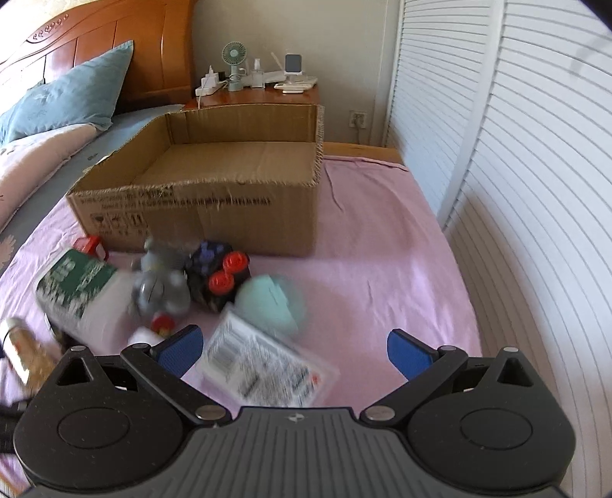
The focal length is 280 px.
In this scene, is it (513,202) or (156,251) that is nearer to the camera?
(156,251)

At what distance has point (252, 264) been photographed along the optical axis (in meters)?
0.250

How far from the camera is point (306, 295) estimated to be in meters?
0.228

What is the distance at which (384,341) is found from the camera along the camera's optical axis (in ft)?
0.653

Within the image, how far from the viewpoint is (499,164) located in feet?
1.316

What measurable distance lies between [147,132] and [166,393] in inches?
15.77

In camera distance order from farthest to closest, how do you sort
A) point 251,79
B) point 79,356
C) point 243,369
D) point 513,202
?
point 251,79
point 513,202
point 243,369
point 79,356

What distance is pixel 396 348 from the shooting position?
0.390 ft

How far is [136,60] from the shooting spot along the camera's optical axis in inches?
32.55

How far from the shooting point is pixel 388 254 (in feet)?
0.865

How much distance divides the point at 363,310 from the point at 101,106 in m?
1.101

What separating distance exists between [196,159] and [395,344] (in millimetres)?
362

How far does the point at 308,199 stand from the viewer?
0.698 feet

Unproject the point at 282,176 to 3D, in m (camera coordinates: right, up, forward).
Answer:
(-0.027, 0.086, 0.334)

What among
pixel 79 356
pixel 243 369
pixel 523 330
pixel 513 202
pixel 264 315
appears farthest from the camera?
pixel 513 202

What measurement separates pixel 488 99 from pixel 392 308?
464 millimetres

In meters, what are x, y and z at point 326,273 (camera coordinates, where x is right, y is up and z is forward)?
(0.018, -0.021, 0.246)

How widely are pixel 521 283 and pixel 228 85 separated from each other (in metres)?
1.127

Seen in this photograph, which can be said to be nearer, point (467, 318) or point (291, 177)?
point (467, 318)

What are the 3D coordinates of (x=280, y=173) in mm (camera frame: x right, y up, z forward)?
(-31, 91, 339)

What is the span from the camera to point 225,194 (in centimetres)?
21.0

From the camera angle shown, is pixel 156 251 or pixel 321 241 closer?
pixel 156 251

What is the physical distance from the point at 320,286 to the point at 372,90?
1.210m
